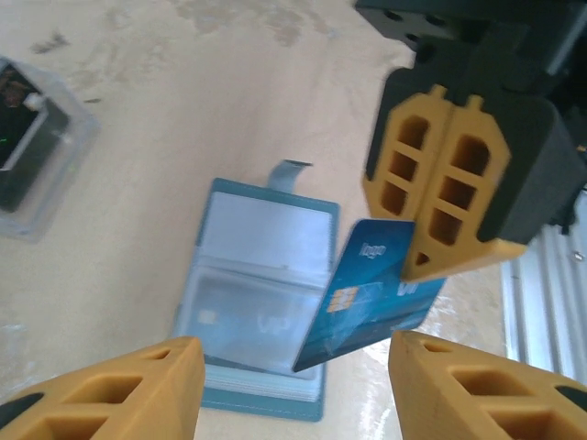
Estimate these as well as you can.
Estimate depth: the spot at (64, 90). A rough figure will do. around 12 in
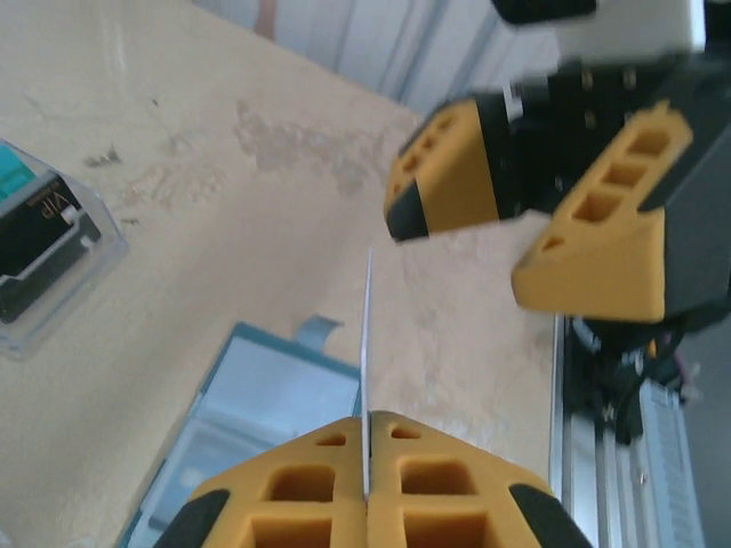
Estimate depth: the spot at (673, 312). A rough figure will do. around 5 in
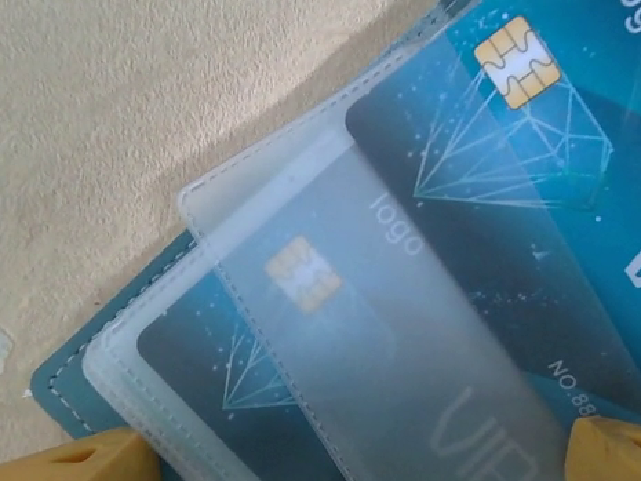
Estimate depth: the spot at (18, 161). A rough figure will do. around 4 in
